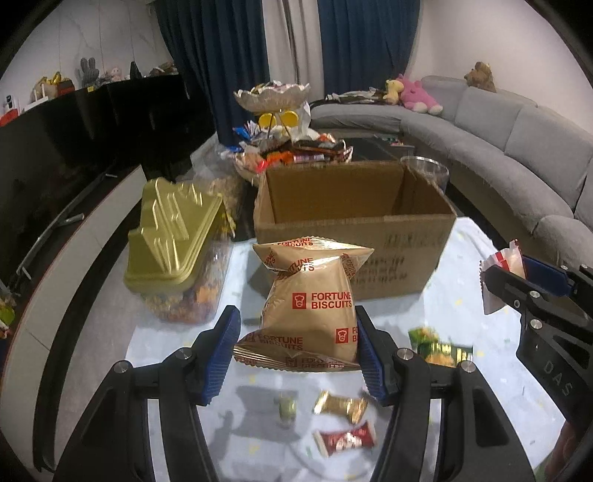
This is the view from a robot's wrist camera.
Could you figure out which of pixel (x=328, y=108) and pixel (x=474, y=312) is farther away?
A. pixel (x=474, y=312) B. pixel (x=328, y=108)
B. pixel (x=328, y=108)
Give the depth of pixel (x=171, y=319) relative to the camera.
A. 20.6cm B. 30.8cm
B. 30.8cm
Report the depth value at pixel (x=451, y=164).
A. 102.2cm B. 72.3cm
A. 102.2cm
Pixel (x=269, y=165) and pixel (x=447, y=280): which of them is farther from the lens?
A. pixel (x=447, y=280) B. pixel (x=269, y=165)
B. pixel (x=269, y=165)
